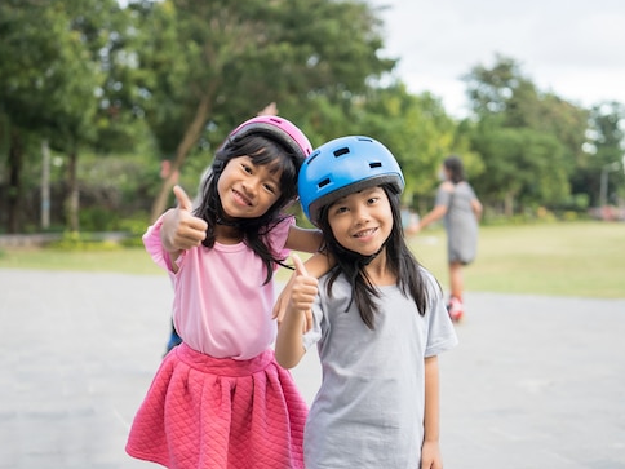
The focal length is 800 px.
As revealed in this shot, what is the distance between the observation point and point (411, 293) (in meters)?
2.13

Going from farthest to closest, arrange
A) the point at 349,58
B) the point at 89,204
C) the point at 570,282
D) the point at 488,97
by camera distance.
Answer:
the point at 488,97, the point at 89,204, the point at 349,58, the point at 570,282

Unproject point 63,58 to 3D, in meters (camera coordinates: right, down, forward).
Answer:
(-5.16, -3.65, 16.51)

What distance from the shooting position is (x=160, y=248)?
231 centimetres

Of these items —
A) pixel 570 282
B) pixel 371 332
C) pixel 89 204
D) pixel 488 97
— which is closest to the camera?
pixel 371 332

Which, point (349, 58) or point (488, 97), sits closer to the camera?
point (349, 58)

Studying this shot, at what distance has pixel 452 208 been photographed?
7924 millimetres

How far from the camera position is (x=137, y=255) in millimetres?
18536

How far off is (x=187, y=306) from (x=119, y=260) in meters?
15.0

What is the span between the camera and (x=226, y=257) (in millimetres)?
2254

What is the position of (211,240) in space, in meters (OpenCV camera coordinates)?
(-0.28, 0.02, 2.25)

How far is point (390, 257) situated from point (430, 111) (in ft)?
143

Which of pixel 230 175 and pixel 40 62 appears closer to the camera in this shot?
pixel 230 175

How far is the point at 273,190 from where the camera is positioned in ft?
7.29

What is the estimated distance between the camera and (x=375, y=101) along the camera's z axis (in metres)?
30.9

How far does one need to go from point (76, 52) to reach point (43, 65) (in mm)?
1459

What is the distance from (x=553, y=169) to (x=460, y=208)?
2088 inches

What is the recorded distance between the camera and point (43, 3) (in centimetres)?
1422

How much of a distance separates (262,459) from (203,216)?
2.29 feet

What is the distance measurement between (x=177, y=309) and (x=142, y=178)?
33.0m

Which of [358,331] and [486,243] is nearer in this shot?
[358,331]

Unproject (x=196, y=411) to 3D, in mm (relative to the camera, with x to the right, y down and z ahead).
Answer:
(-320, 490, 2223)

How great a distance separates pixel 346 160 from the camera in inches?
79.5
